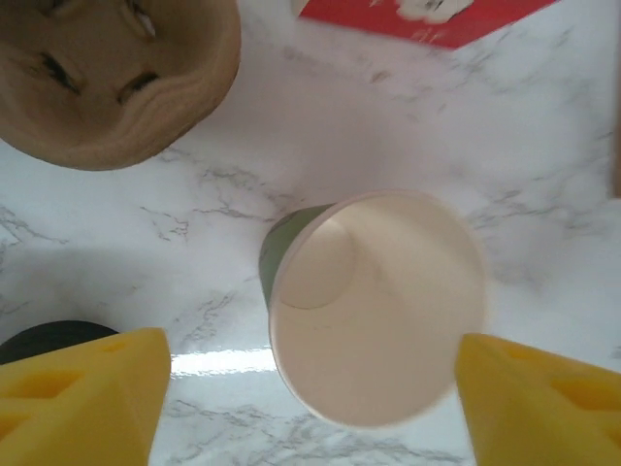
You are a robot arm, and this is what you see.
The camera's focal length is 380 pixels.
In relation to the paper cup, is the brown moulded-pulp two-cup carrier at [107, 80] right or left in the image?

Left

Would the gripper's fingertips be past the paper cup after a 7 cm push forward?

Nope

For moving the brown moulded-pulp two-cup carrier to the paper cup, state the direction in the image: up or down.

Down

